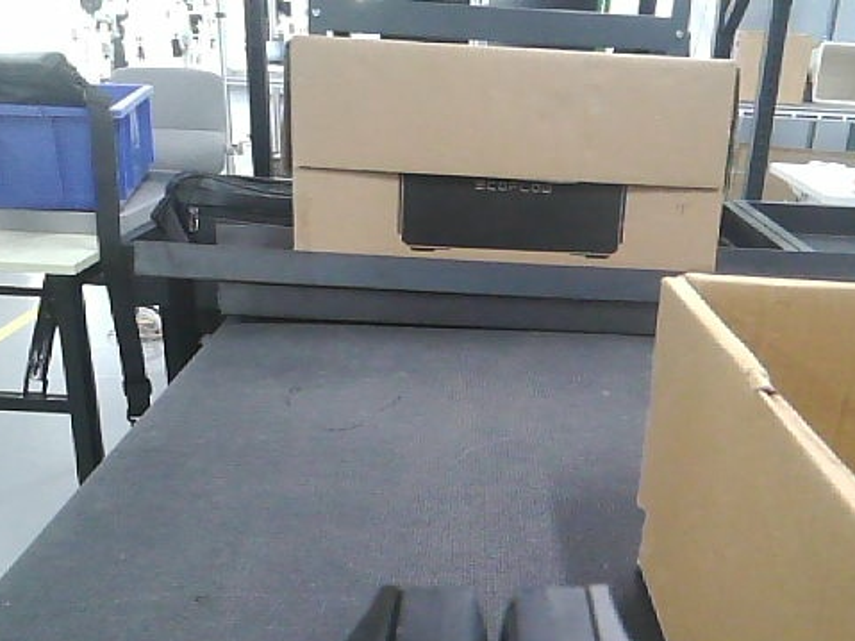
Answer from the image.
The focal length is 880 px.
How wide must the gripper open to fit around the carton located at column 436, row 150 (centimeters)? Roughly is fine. 22cm
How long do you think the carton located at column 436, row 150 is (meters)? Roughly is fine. 0.47m
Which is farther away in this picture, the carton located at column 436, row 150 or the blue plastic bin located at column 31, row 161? The blue plastic bin
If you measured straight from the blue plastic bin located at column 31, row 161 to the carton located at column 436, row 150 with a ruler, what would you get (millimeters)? 808mm
